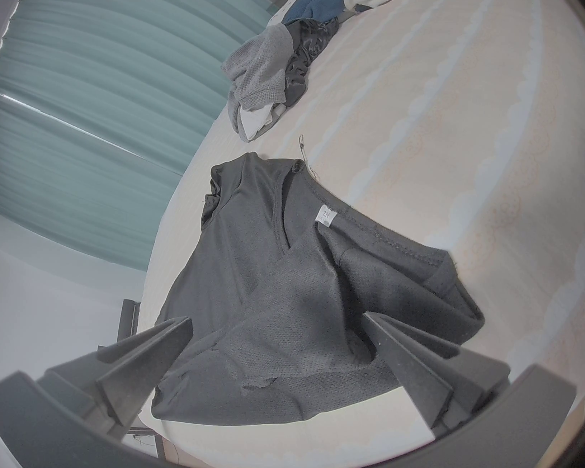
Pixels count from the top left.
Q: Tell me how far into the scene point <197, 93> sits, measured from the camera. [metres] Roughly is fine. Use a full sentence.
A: Seen from the camera, point <197, 93> lies at a depth of 1.03 m.
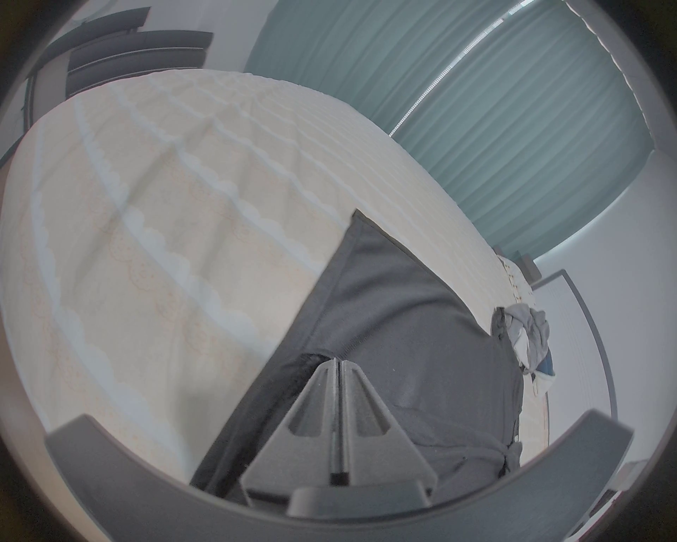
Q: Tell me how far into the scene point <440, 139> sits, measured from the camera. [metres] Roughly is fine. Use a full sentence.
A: Seen from the camera, point <440, 139> lies at a depth of 1.03 m.
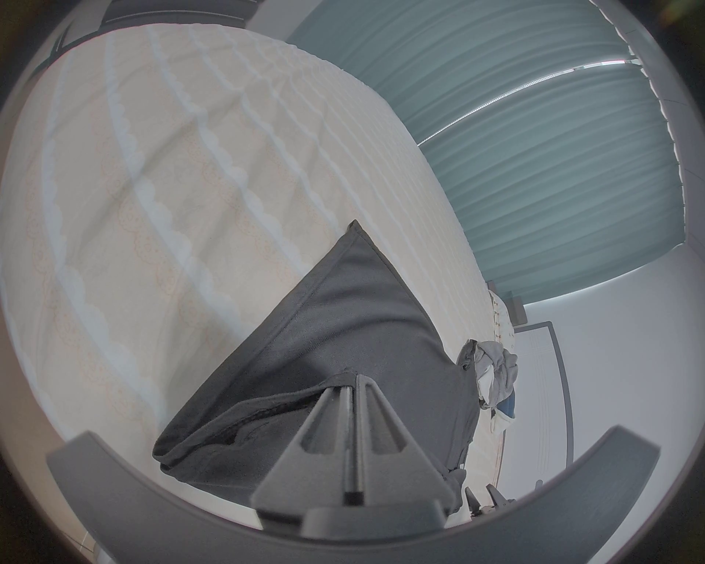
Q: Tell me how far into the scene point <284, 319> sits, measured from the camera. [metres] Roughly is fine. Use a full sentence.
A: Seen from the camera, point <284, 319> lies at a depth of 0.15 m.
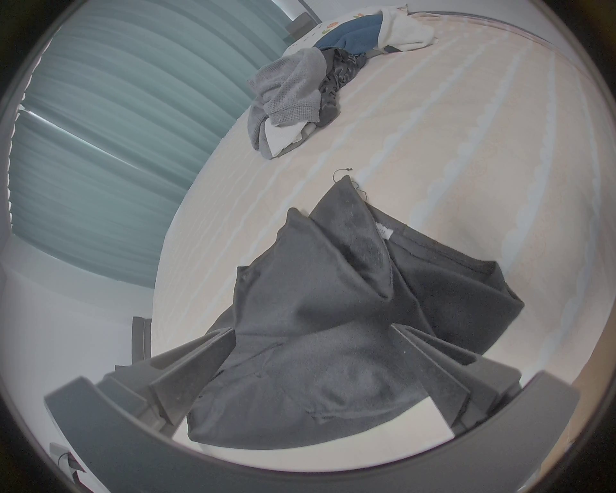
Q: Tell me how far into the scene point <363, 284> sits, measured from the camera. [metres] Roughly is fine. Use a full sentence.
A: Seen from the camera, point <363, 284> lies at a depth of 0.13 m.
